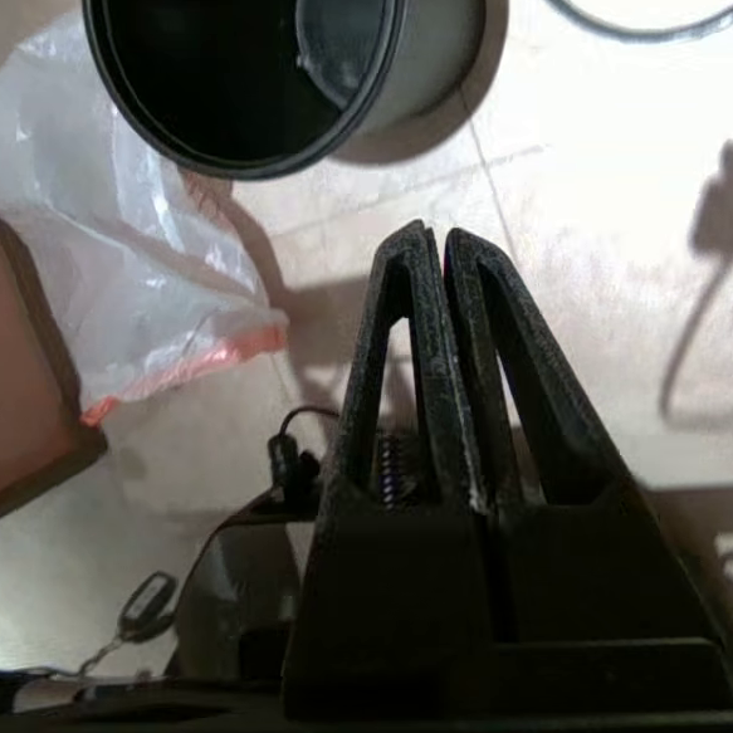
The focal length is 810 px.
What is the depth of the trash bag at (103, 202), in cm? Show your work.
Real size ≈ 36.0 cm
Opposite edges: (26, 41), (189, 379)
Size in the image = √((189 - 26)² + (379 - 41)²) = 375 px
Distance from the camera = focal length × real size / size in the image = 810 × 36.0 / 375 = 77.8 cm
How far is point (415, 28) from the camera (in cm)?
55.7
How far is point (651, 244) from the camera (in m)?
0.728
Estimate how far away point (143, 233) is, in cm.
77.5
